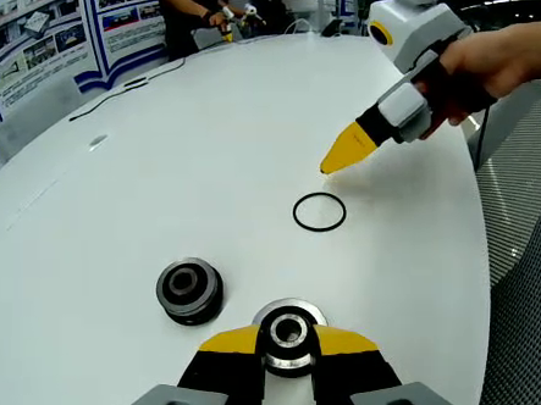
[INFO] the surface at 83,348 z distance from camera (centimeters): 13.3
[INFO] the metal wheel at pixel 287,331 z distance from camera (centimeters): 12.6
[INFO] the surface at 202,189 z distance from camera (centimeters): 25.3
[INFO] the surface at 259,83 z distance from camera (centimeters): 51.1
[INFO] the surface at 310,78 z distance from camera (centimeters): 50.8
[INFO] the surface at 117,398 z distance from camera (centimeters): 10.8
